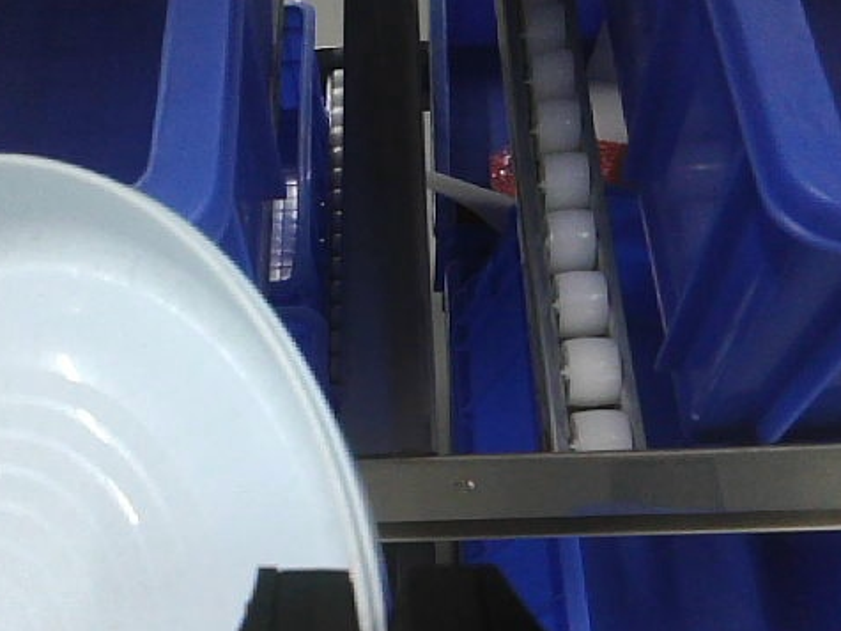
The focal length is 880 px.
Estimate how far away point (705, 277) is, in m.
0.300
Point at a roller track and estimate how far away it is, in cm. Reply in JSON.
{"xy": [578, 264], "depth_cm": 40.7}
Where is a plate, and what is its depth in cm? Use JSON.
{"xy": [22, 527], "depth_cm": 15.7}
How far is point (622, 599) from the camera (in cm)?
85.9
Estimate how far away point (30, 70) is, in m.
0.510
